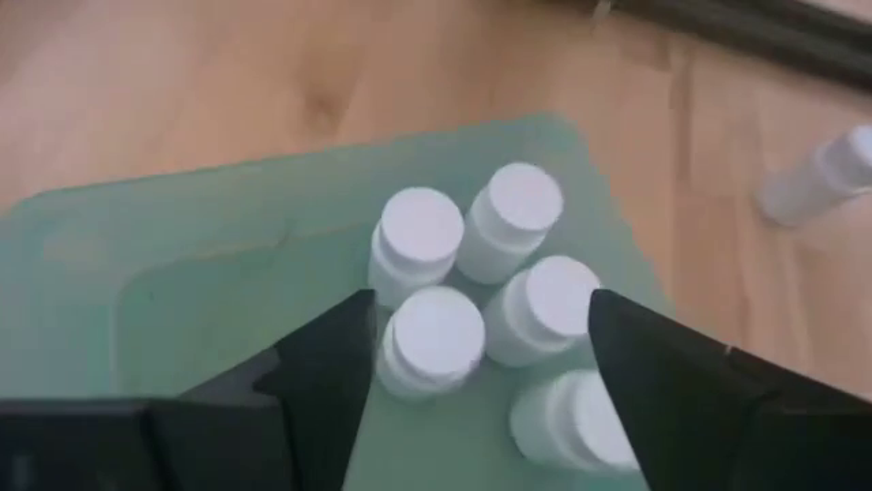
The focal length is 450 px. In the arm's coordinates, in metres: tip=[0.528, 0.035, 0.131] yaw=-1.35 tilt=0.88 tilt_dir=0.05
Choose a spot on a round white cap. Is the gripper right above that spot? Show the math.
Round white cap: pixel (438, 318)
Going straight down, the gripper lands at: (427, 382)
Offset right in the picture: about 0.003 m
Offset up in the picture: about 0.023 m
Picture right, in the arm's axes = (cos(yaw), sin(yaw)) = (cos(-1.35), sin(-1.35)) = (0.219, -0.976)
Picture up, in the arm's axes = (-sin(yaw), cos(yaw)) = (0.976, 0.219)
Move = offset right * picture right + offset up * picture up = 0.003 * (0.219, -0.976) + 0.023 * (0.976, 0.219) = (0.023, 0.002) m
Target = tip + move = (0.528, 0.035) + (0.023, 0.002) = (0.551, 0.037) m
Distance to move = sqrt(0.023^2 + 0.002^2) = 0.023 m
Lined up (within 0.02 m)? 0.023 >= 0.02, so no
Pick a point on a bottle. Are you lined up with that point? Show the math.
Bottle: pixel (515, 210)
Going straight down, the gripper lands at: (427, 382)
Offset right in the picture: about 0.037 m
Offset up in the picture: about 0.075 m
Picture right, in the arm's axes = (cos(yaw), sin(yaw)) = (cos(-1.35), sin(-1.35)) = (0.219, -0.976)
Picture up, in the arm's axes = (-sin(yaw), cos(yaw)) = (0.976, 0.219)
Move = offset right * picture right + offset up * picture up = 0.037 * (0.219, -0.976) + 0.075 * (0.976, 0.219) = (0.081, -0.020) m
Target = tip + move = (0.528, 0.035) + (0.081, -0.020) = (0.609, 0.015) m
Distance to move = sqrt(0.081^2 + (-0.020)^2) = 0.083 m
Lined up (within 0.02 m)? 0.083 >= 0.02, so no
